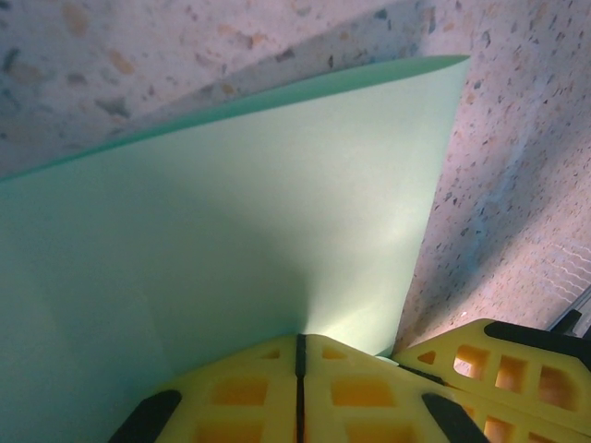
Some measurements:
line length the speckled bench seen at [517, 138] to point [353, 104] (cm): 9
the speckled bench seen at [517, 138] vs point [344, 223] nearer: point [344, 223]
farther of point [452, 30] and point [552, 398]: point [552, 398]
